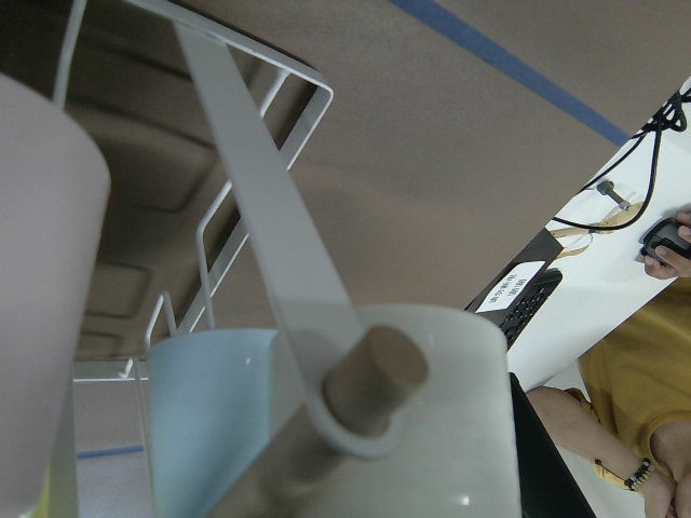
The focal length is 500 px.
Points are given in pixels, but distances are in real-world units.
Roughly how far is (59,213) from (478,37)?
8.50 inches

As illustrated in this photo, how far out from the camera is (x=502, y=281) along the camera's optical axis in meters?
0.537

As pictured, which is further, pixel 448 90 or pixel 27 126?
pixel 448 90

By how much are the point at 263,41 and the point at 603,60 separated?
0.686 ft

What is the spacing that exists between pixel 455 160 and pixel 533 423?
13.00 inches

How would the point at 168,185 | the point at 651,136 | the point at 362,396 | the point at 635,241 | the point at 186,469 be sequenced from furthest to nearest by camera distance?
the point at 635,241, the point at 651,136, the point at 168,185, the point at 186,469, the point at 362,396

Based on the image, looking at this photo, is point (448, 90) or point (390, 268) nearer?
point (448, 90)

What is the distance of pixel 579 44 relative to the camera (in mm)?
283

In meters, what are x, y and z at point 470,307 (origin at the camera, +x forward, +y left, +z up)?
(0.555, -0.137, -0.055)

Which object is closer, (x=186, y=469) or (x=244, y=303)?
(x=186, y=469)

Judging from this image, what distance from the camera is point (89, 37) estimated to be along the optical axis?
18.4 centimetres

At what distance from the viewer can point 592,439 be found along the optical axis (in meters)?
1.015

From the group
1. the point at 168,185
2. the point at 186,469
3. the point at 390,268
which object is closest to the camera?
the point at 186,469

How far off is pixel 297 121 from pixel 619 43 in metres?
0.200

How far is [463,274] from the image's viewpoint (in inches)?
16.55

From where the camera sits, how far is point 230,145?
0.465 feet

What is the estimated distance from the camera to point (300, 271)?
11.5 centimetres

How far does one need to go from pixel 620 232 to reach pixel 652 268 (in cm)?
12.4

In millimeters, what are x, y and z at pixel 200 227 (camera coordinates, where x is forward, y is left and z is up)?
(267, 78, 16)

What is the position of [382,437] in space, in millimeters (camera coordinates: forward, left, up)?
(94, -7, -34)

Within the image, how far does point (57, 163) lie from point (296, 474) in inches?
3.60

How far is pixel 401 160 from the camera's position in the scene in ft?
0.971

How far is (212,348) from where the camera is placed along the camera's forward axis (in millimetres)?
191
